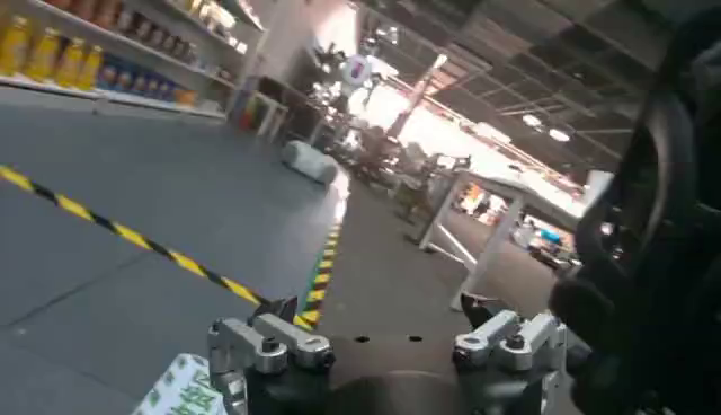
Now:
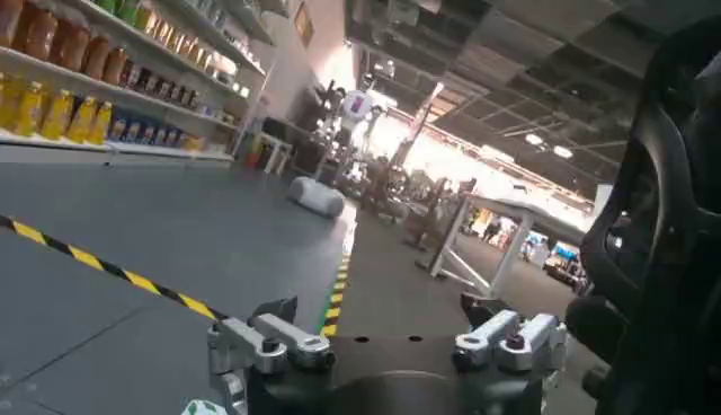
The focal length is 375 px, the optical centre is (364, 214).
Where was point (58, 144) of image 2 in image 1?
[42, 87]
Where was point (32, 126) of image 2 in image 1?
[14, 66]
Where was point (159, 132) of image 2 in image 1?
[150, 83]
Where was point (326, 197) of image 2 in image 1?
[319, 164]
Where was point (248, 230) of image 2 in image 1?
[239, 191]
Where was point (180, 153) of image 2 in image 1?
[172, 107]
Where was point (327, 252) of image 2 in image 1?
[318, 218]
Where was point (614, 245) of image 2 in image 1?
[606, 232]
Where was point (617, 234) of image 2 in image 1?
[610, 220]
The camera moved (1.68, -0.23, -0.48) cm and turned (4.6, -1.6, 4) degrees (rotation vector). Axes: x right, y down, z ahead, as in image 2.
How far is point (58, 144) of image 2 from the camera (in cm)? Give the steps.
In image 1: (42, 87)
Lens distortion: small
Without the rotation = (42, 87) rotated by (-4.6, 1.6, -4) degrees = (60, 143)
Shift in x = 60 - 58 = 2 px, too small to triangulate
Estimated depth: about 184.2 cm
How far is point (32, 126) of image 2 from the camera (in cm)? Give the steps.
In image 1: (14, 66)
Lens distortion: small
Without the rotation = (14, 66) rotated by (-4.6, 1.6, -4) degrees = (33, 126)
Shift in x = 33 - 32 = 1 px, too small to triangulate
Estimated depth: about 166.5 cm
